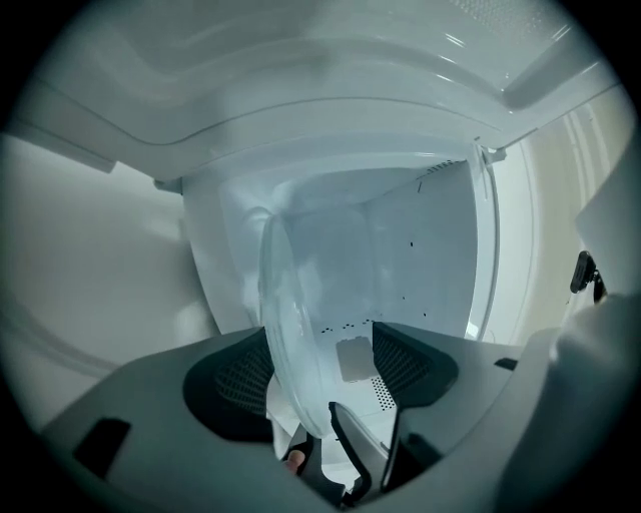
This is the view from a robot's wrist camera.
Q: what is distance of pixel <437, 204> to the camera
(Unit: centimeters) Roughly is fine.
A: 12 cm
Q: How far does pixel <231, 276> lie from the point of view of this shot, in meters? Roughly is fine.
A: 0.09 m
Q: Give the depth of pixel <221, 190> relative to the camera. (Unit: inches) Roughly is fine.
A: 3 in
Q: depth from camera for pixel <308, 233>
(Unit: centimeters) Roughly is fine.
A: 31 cm
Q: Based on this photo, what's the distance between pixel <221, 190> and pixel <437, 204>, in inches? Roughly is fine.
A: 7 in
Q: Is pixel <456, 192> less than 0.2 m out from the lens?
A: yes
